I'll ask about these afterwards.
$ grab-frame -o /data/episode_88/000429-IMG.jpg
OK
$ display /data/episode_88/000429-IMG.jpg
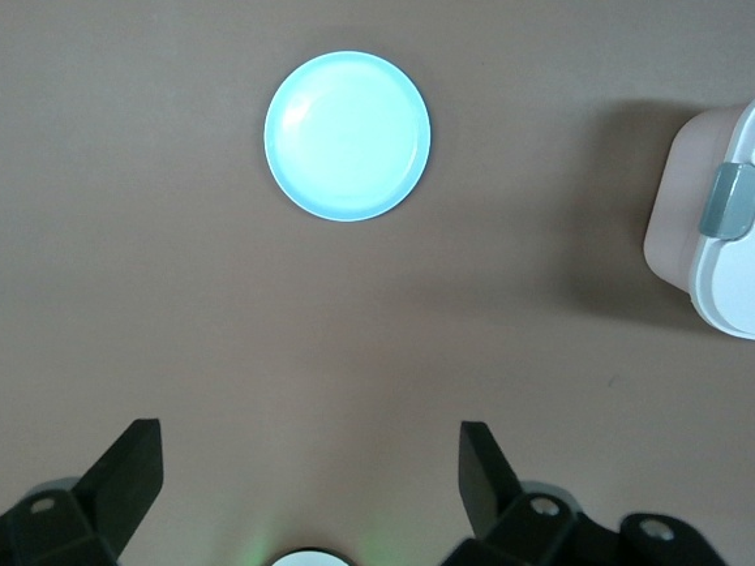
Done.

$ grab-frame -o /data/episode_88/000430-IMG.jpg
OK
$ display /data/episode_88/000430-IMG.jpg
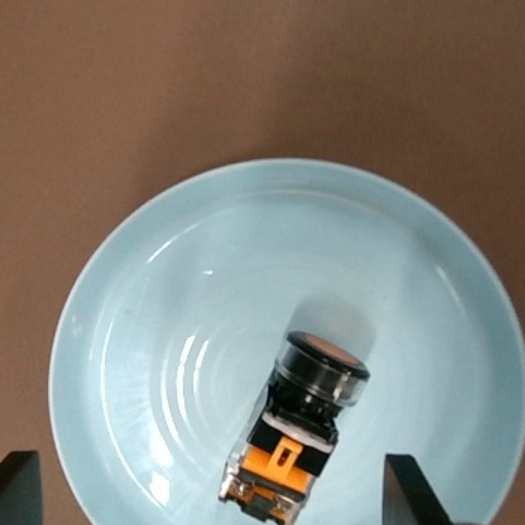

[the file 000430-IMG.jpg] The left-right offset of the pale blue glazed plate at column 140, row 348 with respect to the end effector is 0.034 m to the left.
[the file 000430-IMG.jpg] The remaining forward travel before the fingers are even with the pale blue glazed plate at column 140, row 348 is 0.076 m.
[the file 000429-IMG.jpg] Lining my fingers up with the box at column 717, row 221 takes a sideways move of 0.336 m to the right.
